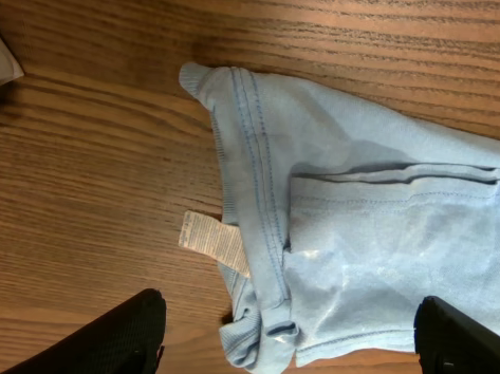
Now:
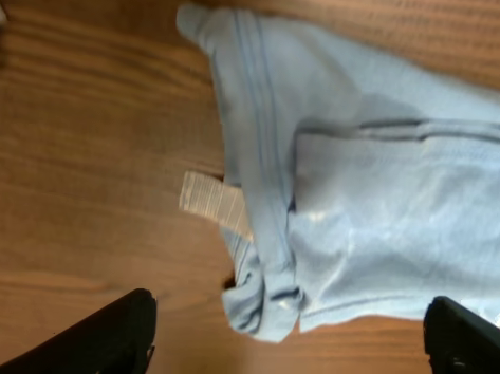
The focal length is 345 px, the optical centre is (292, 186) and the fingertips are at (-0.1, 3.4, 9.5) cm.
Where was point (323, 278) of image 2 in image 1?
[319, 313]
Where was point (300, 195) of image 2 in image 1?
[294, 234]
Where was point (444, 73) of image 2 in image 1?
[428, 120]
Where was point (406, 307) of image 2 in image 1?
[401, 341]
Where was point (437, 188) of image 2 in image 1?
[425, 226]
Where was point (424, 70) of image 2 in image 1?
[409, 118]
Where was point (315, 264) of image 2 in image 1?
[310, 300]
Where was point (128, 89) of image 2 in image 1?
[133, 136]
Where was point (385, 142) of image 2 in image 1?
[374, 184]
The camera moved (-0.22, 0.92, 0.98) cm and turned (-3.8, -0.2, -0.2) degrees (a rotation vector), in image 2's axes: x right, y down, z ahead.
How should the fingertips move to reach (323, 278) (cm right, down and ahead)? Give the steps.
Match in image 1: (319, 313)
Lens distortion: small
Corrected for the turn = (319, 313) rotated by (3.8, 0.2, 0.2) degrees = (319, 288)
Disparity in y = 288 − 278 = 10 px
Pixels from centre = 288 − 186 = 102 px
Depth = (focal length × move down − pixels from centre × move ahead) / disparity = (345 × 0.92 − 102 × 0.98) / 10 = (317.4 − 99.96) / 10 = 217.44 / 10 = 21.7 cm
Right of the camera = (x − centre x) × depth / focal length = (323 − 292) × 21.7 / 345 = 1.9 cm
Down from the camera = (y − centre y) × depth / focal length = (278 − 186) × 21.7 / 345 = 5.8 cm
From the fingertips = (right, down, depth) − fingertips = (1.9, 5.8, 21.7) − (-0.1, 3.4, 9.5) = (2.0, 2.4, 12.2) cm
If I closed now, would that point be between the fingertips? no
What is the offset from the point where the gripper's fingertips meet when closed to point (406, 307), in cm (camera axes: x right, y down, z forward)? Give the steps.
Match in image 1: (401, 341)
Lens distortion: small
Corrected for the turn = (401, 341) rotated by (3.8, 0.2, 0.2) degrees = (399, 315)
Disparity in y = 315 − 307 = 8 px, too small to triangulate
Depth ≈ 23.8 cm
Right of the camera = (x − centre x) × depth / focal length = (406 − 292) × 23.8 / 345 = 7.9 cm
Down from the camera = (y − centre y) × depth / focal length = (307 − 186) × 23.8 / 345 = 8.3 cm
From the fingertips = (right, down, depth) − fingertips = (7.9, 8.3, 23.8) − (-0.1, 3.4, 9.5) = (8.0, 4.9, 14.3) cm
If I closed now, would that point be between the fingertips? no
